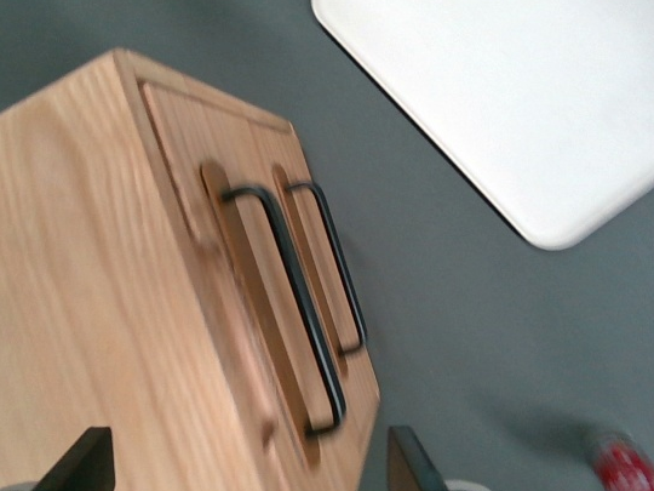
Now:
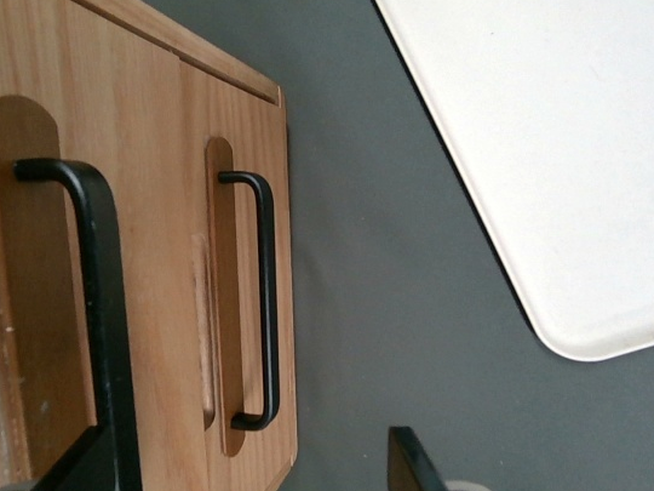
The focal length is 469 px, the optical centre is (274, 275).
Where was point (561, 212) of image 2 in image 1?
[513, 150]
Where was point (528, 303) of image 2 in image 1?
[512, 220]
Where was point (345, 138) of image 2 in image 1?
[347, 144]
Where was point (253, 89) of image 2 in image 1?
[279, 127]
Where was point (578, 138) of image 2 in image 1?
[508, 98]
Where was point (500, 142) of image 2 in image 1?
[457, 115]
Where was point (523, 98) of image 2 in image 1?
[463, 82]
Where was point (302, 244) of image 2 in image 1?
[336, 229]
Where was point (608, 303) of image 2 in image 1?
[566, 202]
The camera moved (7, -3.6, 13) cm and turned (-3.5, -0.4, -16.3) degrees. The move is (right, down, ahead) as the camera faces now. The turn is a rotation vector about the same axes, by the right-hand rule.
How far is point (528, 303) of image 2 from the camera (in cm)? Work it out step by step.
Match in image 1: (512, 220)
Lens distortion: small
With the camera's turn undone = (512, 220) rotated by (3.5, 0.4, 16.3) degrees = (527, 261)
Shift in y = 261 - 303 = -42 px
Pixels from centre = 261 - 275 = -14 px
Depth = (focal length * move down - pixels from centre * move ahead) / shift = (469 * (-3.6) - (-14) * 13) / (-42) = (-1688.4 - (-182)) / (-42) = -1506.4 / (-42) = 35.9 cm
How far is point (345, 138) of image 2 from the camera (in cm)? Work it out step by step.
Match in image 1: (347, 144)
Lens distortion: small
With the camera's turn undone = (347, 144) rotated by (3.5, 0.4, 16.3) degrees = (390, 140)
Shift in x = 390 - 345 = 45 px
Pixels from centre = 390 - 274 = 116 px
Depth = (focal length * move right - pixels from centre * move ahead) / shift = (469 * 7 - 116 * 13) / 45 = (3283 - 1508) / 45 = 1775 / 45 = 39.4 cm
